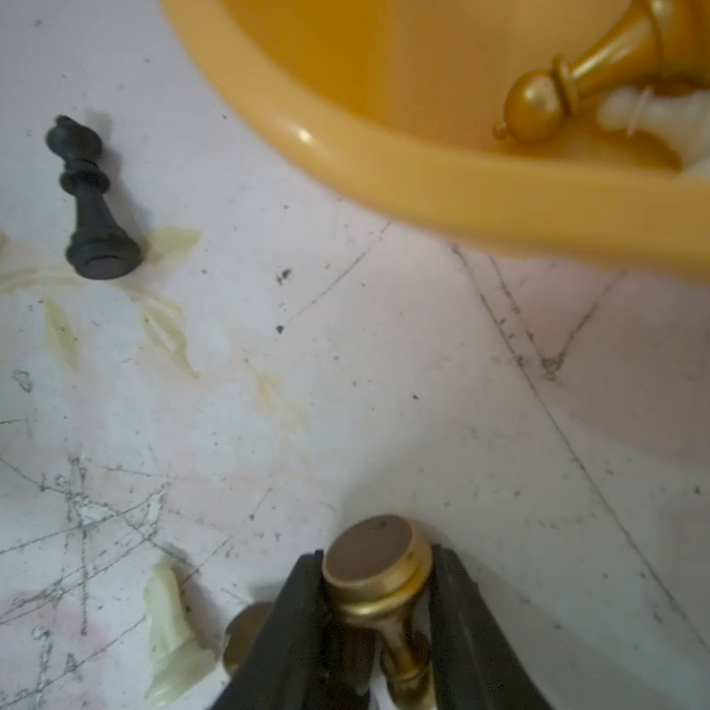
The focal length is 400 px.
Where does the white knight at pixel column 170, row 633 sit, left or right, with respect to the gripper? Left
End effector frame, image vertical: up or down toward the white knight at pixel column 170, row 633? Down
